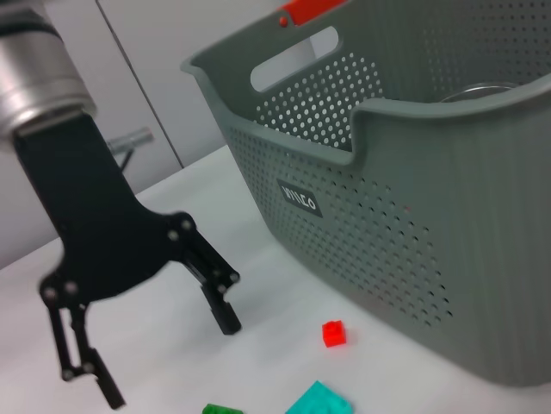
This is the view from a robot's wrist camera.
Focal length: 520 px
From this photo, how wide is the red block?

About 1.7 centimeters

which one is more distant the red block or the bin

The red block

